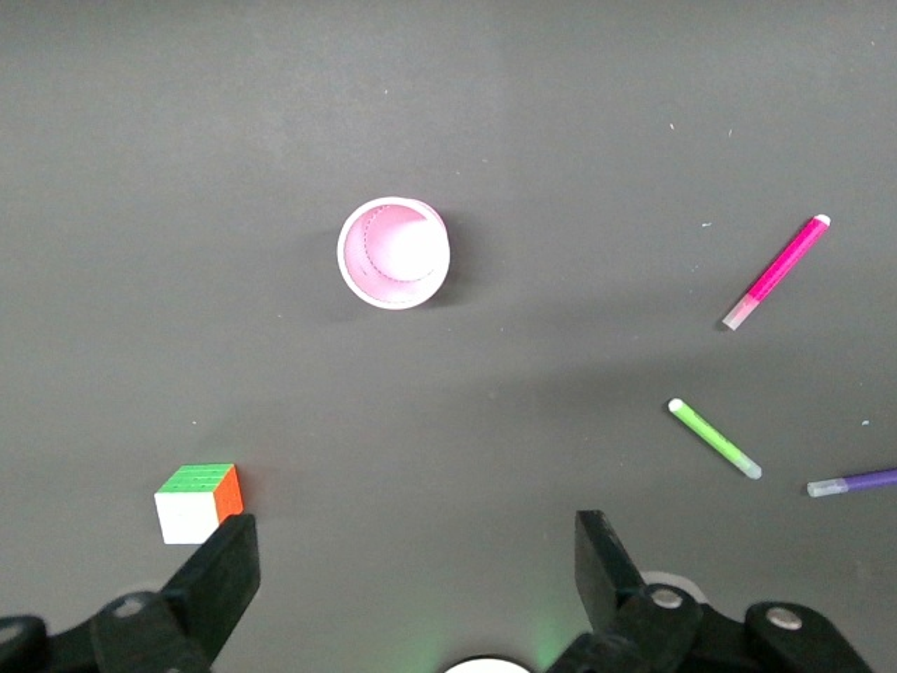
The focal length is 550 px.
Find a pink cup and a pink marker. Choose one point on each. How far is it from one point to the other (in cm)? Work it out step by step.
Pink cup: at (394, 253), depth ≈ 52.5 cm
Pink marker: at (777, 271), depth ≈ 52.5 cm
Difference across the image ≈ 37.2 cm
Depth difference = 52.5 - 52.5 = 0.0 cm
Straight-line distance = √(difference across the image² + depth difference²) = √(37.2² + 0.0²) = 37.2 cm
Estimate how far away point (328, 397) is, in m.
0.576
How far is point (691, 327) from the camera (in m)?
0.548
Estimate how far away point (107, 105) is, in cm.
49.7
